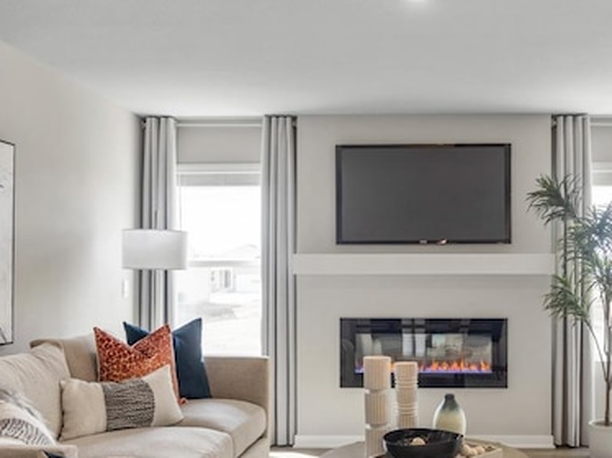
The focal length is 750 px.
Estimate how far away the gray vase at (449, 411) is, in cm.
335.2
